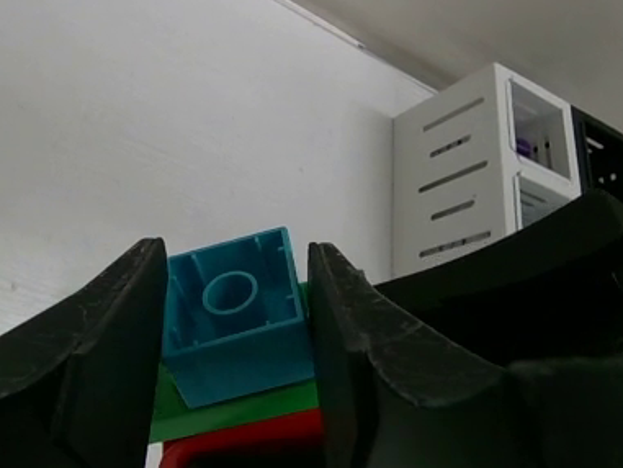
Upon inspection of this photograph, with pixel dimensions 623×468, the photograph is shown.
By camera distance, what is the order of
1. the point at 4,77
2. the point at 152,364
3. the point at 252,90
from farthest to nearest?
the point at 252,90 → the point at 4,77 → the point at 152,364

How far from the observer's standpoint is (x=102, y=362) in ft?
0.290

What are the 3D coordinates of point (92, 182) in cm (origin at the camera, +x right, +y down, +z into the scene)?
(-15.6, -3.7, 44.3)

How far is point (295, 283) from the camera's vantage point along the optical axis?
14.6 centimetres

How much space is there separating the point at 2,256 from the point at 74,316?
33.8 cm

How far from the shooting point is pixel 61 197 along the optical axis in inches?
16.78

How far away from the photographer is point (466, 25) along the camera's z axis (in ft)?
2.154

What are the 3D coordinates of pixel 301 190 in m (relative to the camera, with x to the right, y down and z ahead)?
(-0.009, -0.038, 0.559)

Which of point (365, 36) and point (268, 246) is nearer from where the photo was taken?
point (268, 246)

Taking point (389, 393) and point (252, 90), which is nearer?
point (389, 393)

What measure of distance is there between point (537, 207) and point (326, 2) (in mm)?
286

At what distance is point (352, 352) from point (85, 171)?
0.398 m

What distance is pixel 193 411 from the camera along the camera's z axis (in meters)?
0.148

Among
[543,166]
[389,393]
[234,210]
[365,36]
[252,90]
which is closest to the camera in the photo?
[389,393]

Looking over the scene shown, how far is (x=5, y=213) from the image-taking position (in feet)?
1.316

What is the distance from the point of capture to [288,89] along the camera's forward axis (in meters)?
0.581

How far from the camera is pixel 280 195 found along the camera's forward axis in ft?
1.782

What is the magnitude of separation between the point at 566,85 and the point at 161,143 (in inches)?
18.92

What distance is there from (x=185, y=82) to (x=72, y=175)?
13.1cm

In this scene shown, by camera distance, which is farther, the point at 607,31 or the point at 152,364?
the point at 607,31

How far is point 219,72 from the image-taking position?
0.537 metres

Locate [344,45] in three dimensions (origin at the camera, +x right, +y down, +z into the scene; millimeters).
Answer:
(33, -192, 643)

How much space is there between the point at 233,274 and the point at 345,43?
0.539 meters
